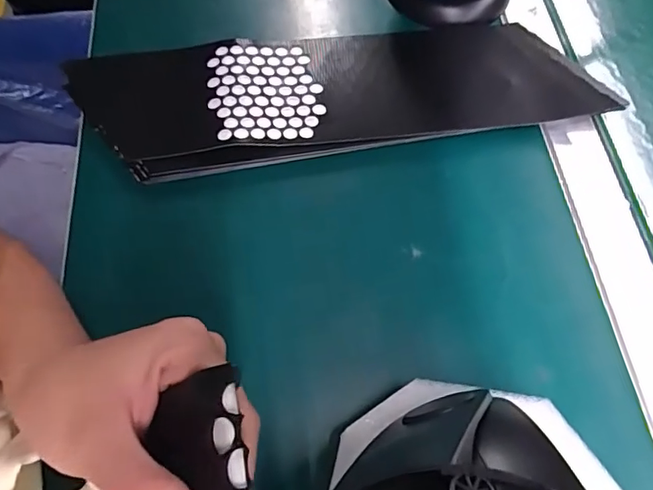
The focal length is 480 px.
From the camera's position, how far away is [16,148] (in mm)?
827

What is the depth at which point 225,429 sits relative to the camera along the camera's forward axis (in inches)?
5.77

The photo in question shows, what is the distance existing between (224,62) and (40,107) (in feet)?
1.731

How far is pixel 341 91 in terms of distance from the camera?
1.197 ft

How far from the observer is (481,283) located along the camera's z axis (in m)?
0.320

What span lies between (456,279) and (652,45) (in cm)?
29.0

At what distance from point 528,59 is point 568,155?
0.275ft

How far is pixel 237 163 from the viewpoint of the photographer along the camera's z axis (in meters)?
0.342

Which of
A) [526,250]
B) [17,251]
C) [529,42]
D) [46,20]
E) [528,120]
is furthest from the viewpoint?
[46,20]

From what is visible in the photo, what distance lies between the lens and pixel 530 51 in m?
0.392

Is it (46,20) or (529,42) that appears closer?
(529,42)

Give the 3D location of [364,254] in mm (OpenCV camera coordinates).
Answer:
(26, 7, 332)

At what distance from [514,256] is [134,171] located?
26.9 cm

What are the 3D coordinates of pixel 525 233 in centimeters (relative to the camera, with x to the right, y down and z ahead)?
(13.7, -0.8, 33.3)

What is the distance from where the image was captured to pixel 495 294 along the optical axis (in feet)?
1.047

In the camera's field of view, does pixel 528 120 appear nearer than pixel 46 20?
Yes

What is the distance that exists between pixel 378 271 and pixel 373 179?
6.8 cm

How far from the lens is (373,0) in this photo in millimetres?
430

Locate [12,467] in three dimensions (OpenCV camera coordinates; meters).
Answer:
(-0.136, 0.096, 0.211)

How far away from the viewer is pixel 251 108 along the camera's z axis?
0.352 m

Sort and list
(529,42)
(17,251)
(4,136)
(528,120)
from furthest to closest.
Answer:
(4,136)
(529,42)
(528,120)
(17,251)

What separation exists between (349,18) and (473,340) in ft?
0.932

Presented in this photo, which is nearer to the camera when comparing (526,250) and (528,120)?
(526,250)
